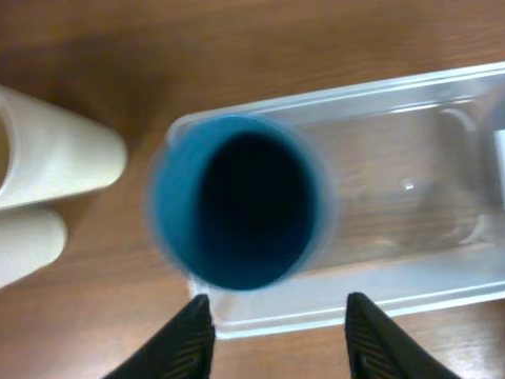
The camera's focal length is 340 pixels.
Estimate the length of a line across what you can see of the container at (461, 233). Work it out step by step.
Physical size ≈ 18.7 cm
Opposite edges: (364, 84), (400, 314)
Size in pixels = sqrt((400 - 364)^2 + (314 - 84)^2) = 233 px
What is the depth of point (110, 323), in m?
0.382
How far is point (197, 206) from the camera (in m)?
0.221
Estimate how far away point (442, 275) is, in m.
0.323
